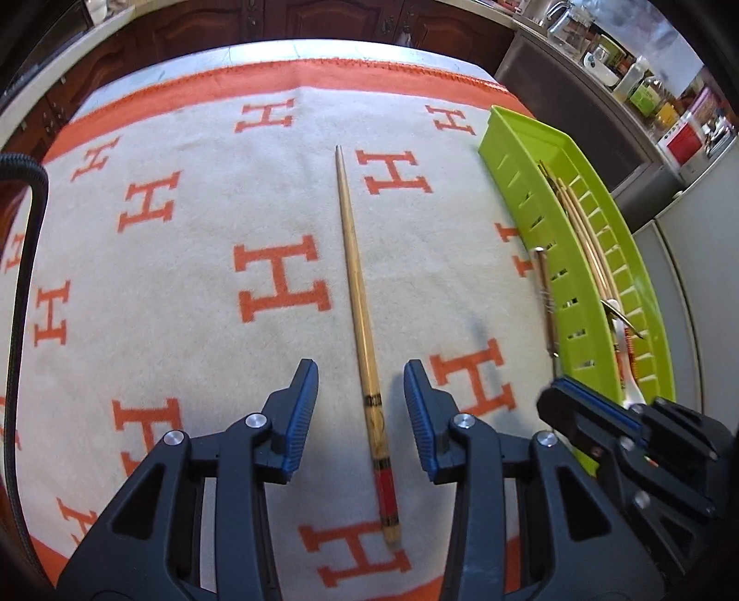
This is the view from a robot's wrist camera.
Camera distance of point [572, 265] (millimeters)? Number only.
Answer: 140
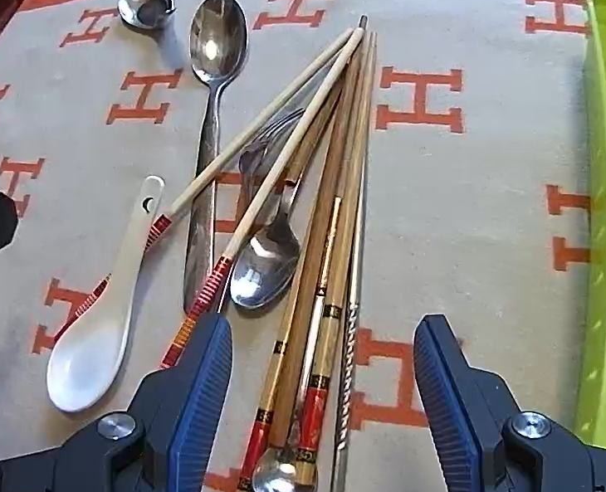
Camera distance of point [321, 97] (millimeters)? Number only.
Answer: 256
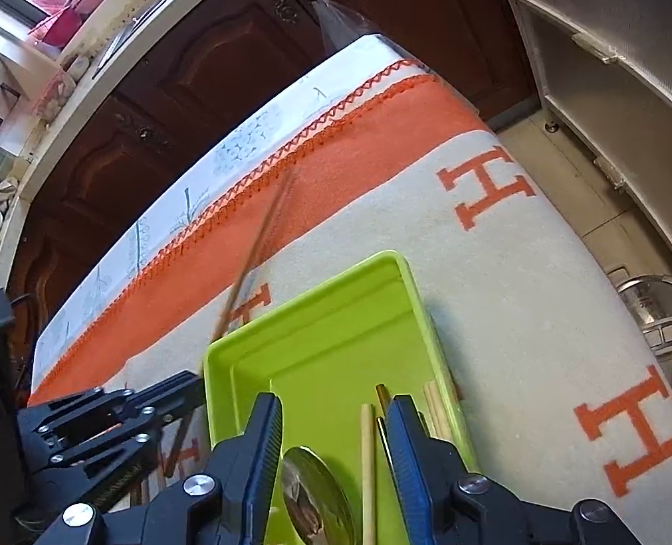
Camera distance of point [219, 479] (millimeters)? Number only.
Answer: 78
